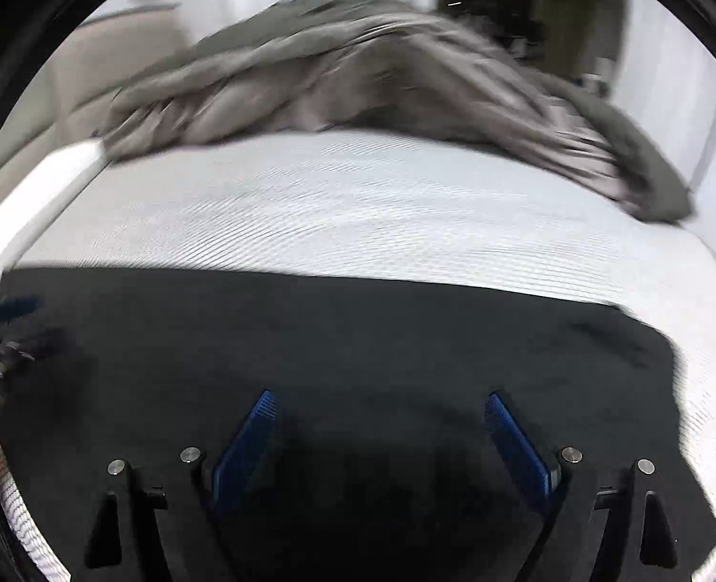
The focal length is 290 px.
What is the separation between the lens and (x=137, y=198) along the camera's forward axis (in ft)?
1.24

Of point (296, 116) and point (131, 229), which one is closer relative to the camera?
point (131, 229)

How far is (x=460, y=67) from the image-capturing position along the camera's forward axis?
1.168 feet

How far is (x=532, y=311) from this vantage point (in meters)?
0.20

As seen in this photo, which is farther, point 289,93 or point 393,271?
point 289,93

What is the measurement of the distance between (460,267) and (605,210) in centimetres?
38.6

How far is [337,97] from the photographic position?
48.8 cm

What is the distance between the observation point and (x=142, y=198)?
372mm

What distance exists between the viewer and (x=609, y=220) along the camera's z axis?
1.107ft

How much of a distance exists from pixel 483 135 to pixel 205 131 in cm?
57.9

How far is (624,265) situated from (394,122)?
18.95 inches

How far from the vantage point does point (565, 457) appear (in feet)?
0.19

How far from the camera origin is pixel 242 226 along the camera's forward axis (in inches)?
11.35

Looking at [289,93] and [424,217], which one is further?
[289,93]

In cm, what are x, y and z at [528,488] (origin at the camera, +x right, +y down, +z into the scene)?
(4.9, 5.6, 6.0)

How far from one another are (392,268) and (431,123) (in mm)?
415

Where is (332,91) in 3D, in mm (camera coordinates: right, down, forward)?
(-56, -393, 479)

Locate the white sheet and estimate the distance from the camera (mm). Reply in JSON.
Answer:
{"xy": [343, 211], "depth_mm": 297}
